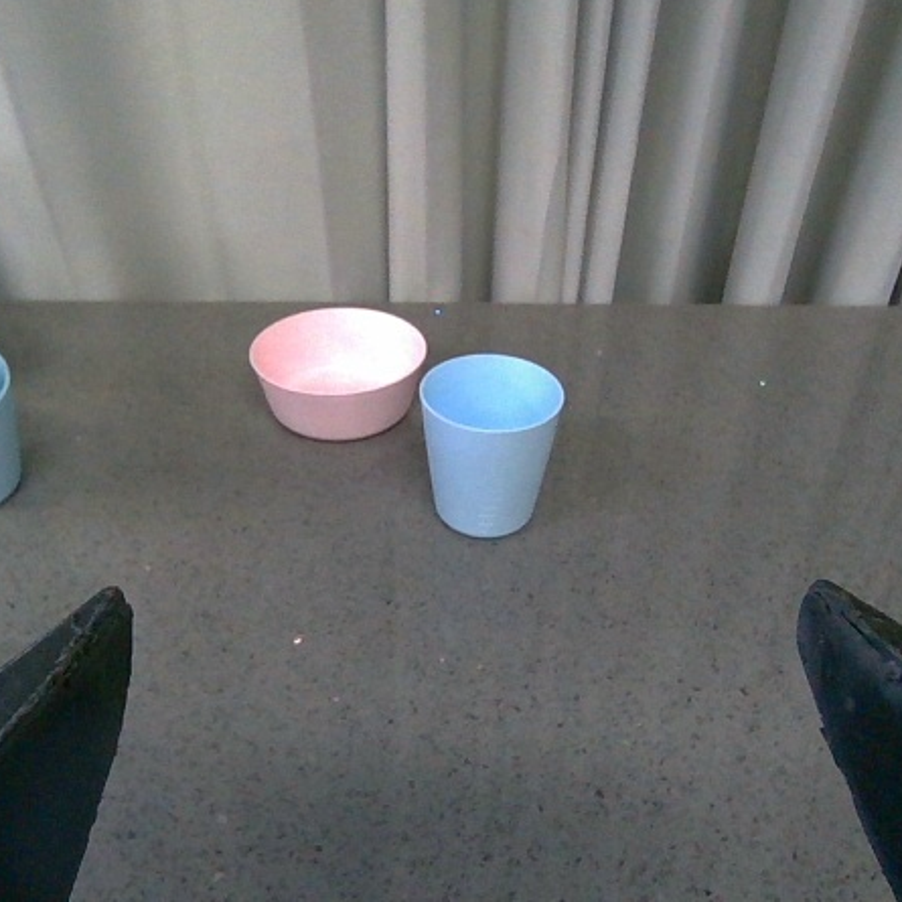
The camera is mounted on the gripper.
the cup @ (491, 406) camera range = 47.6 centimetres
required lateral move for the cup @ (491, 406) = right
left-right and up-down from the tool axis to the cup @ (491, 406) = 4.7 centimetres right; 15.9 centimetres down
